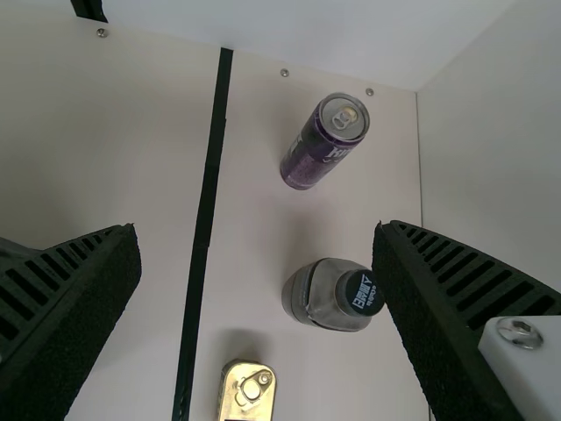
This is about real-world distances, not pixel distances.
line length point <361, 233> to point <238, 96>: 0.259 metres
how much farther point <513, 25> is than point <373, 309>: 0.112 metres
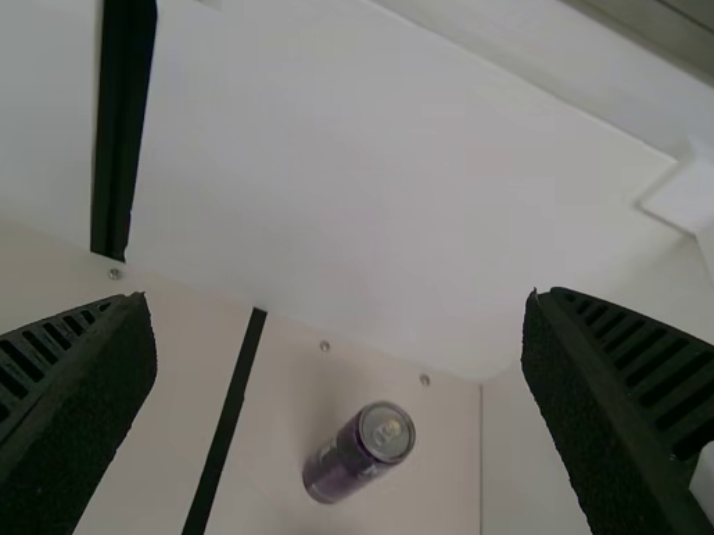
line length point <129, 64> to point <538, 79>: 0.384 metres
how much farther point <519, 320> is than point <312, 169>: 0.124 metres
